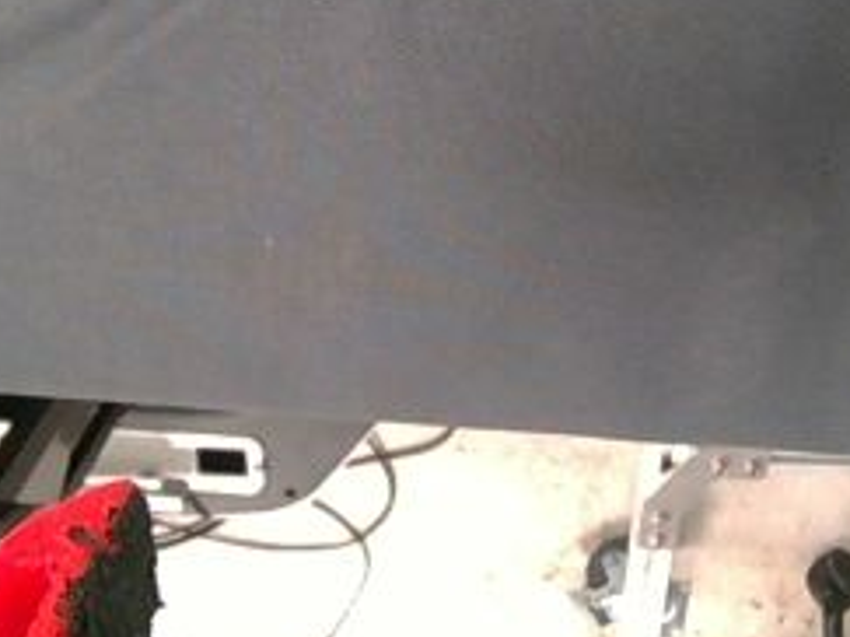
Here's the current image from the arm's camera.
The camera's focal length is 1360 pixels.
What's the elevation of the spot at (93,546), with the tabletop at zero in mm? Its height is 115 millimetres.
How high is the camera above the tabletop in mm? The camera is at 175 millimetres.
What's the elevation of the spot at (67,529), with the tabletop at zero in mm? It's 113 millimetres up.
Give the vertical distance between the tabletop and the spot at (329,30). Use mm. Its height is 0 millimetres.
